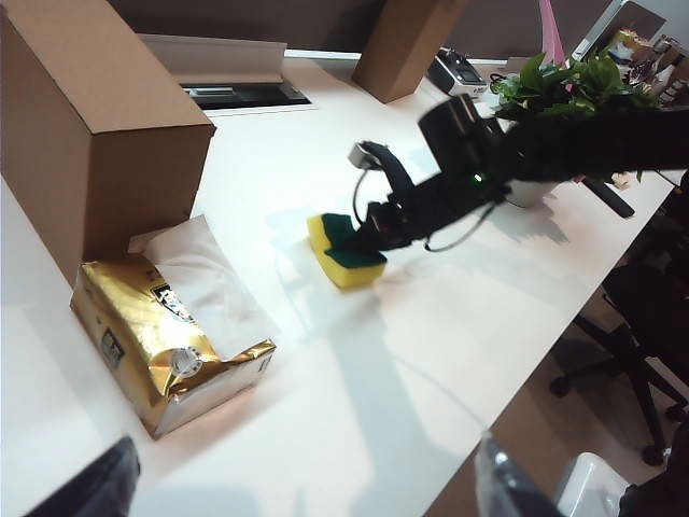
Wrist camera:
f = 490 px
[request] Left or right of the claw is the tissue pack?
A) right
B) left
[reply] B
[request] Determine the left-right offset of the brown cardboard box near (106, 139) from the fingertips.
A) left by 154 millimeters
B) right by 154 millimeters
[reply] A
